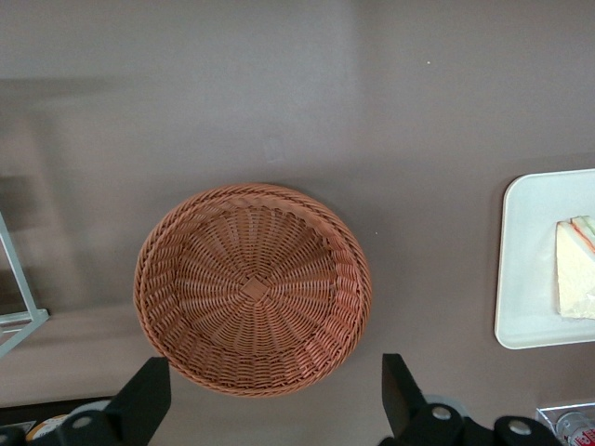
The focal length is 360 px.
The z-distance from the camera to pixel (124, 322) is 0.518 m.
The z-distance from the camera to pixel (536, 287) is 0.524 m.
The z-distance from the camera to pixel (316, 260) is 0.486 m.
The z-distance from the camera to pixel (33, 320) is 0.478 m.
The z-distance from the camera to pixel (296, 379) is 0.494 m.
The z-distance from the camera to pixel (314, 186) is 0.475 m.
